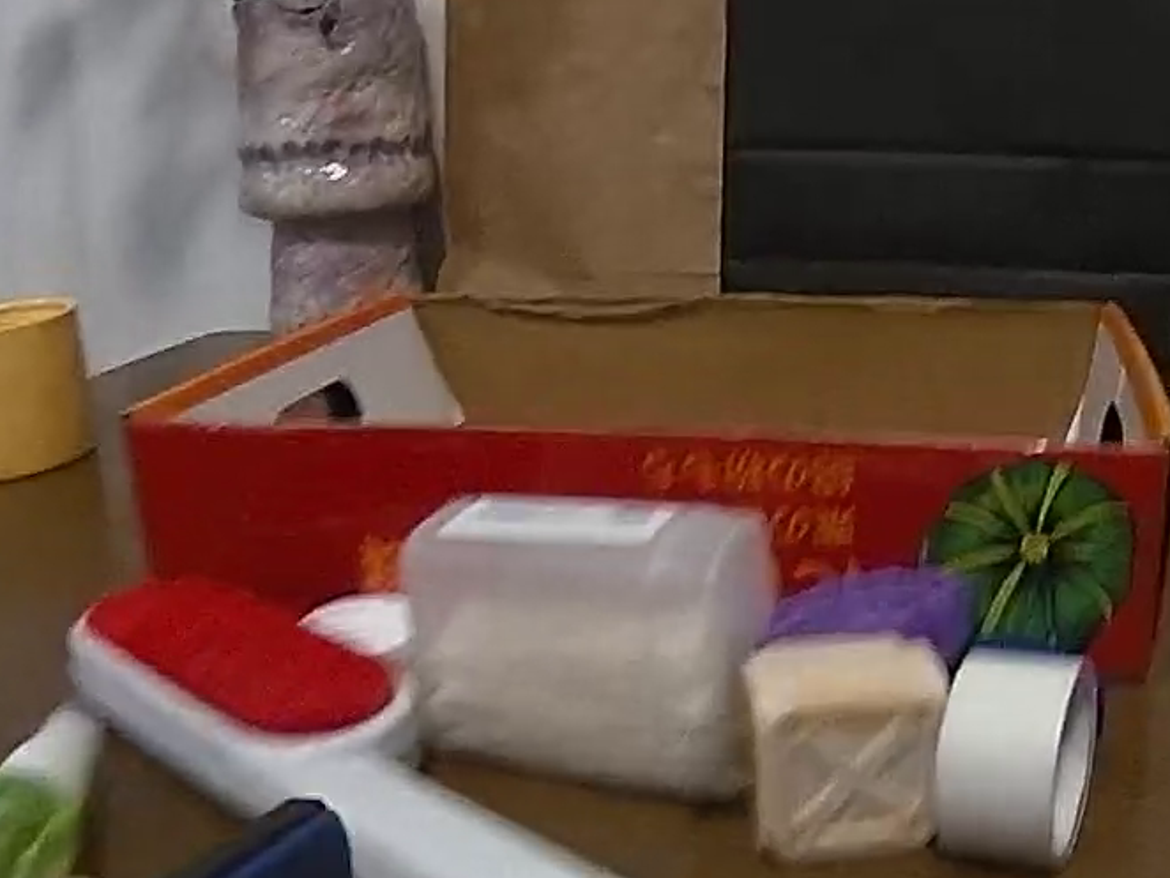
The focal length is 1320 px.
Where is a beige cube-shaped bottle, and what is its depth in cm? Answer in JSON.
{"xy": [842, 748], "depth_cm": 28.2}
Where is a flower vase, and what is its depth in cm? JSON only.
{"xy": [329, 147], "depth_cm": 77.0}
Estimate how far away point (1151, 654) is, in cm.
36.7
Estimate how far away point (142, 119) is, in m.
0.927
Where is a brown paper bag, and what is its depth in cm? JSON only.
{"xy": [585, 112], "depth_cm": 77.6}
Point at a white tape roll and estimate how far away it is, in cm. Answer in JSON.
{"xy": [1018, 756], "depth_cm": 26.5}
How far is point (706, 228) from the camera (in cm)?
76.1
